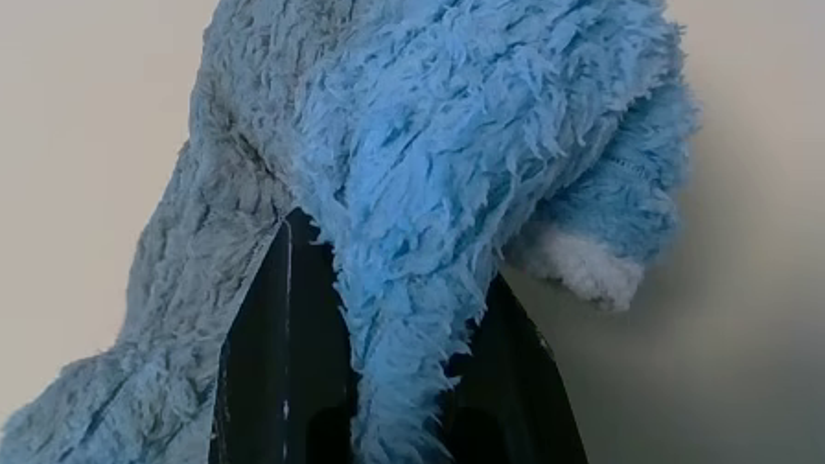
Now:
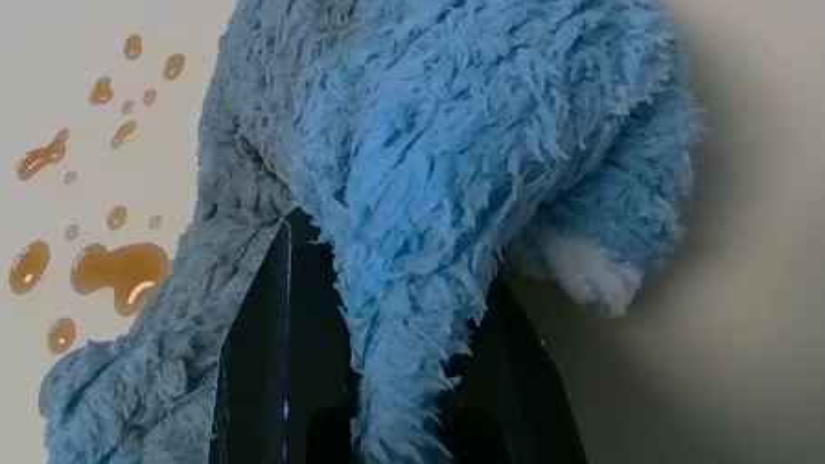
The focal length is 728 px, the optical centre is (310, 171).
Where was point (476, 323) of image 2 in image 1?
on the gripper
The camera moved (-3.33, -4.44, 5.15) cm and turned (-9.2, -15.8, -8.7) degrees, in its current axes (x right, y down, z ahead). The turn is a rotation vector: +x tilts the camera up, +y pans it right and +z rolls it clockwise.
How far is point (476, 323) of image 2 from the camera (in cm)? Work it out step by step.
Same point in image 1: it moves with the camera, so can't triangulate
Depth ≈ 8.3 cm
